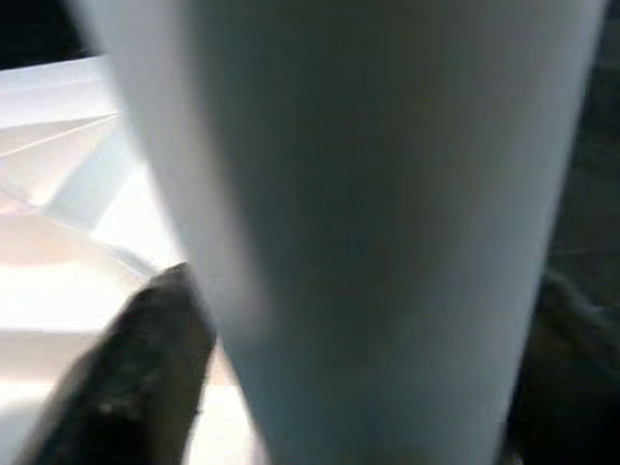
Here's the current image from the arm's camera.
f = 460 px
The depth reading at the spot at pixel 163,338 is 6.6 cm.
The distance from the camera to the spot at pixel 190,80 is 4.6 cm.
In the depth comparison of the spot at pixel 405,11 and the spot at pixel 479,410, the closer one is the spot at pixel 405,11.
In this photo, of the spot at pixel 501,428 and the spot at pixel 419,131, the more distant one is the spot at pixel 501,428.
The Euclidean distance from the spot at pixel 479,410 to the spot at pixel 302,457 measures 2.5 cm.
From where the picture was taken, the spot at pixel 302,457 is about 6.4 cm away.
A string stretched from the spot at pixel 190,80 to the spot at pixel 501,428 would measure 6.2 cm.
